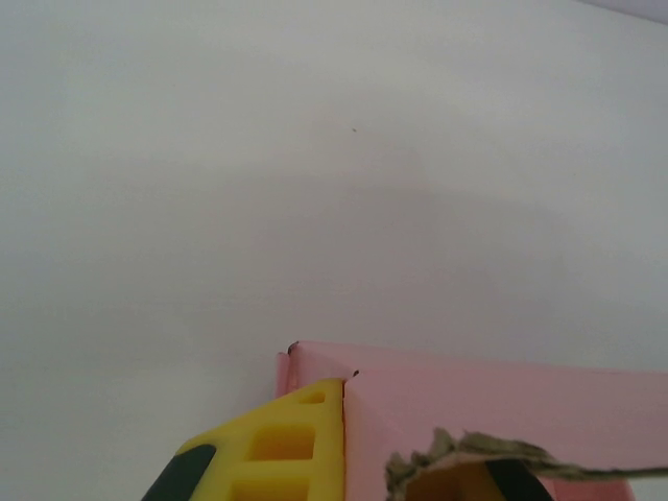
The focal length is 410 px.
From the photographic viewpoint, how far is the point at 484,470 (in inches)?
2.27

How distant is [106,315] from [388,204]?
0.17 meters

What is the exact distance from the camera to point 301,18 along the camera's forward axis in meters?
0.31

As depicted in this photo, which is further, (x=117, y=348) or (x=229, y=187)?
(x=229, y=187)

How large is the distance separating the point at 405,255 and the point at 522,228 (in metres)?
0.10

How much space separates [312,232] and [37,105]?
6.68 inches

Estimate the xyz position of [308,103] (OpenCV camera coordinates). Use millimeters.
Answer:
(-15, -100, 278)

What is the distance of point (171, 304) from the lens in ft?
0.67

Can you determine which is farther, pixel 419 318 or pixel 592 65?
pixel 592 65

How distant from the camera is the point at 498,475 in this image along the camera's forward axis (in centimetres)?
5.6

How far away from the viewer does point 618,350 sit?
0.26 m

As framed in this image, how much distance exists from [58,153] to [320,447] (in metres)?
0.23

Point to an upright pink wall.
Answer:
[501, 402]

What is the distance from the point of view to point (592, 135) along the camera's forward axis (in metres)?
0.35

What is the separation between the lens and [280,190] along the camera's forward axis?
246 millimetres

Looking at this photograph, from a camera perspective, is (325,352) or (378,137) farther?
(378,137)

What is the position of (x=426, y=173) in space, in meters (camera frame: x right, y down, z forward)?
(0.066, -0.053, 0.281)

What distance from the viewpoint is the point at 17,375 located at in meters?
0.17
